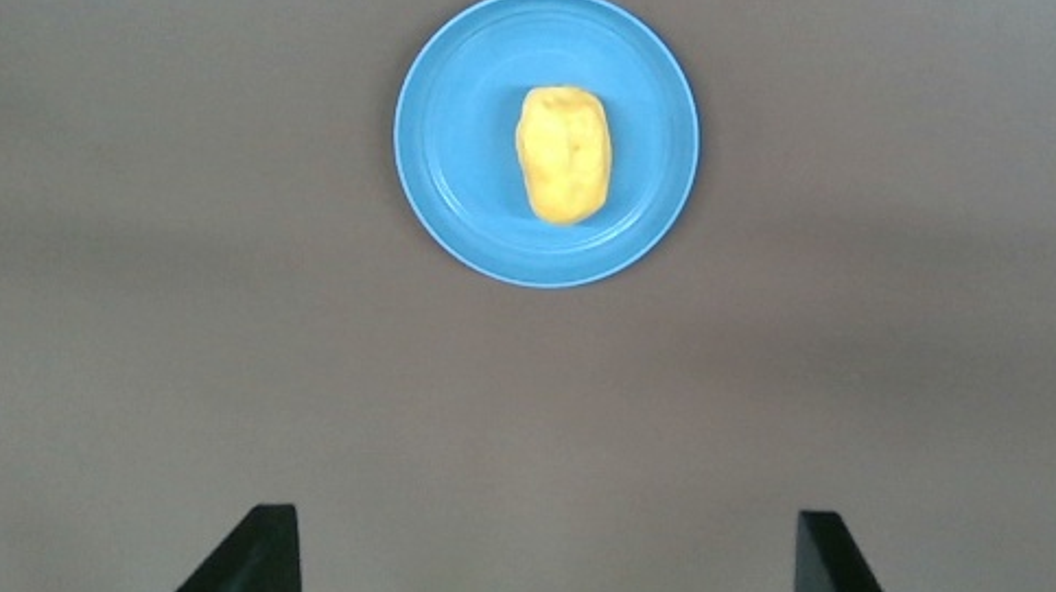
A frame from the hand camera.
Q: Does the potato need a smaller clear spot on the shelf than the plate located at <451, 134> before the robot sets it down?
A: Yes.
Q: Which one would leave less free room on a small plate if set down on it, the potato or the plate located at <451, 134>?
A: The plate.
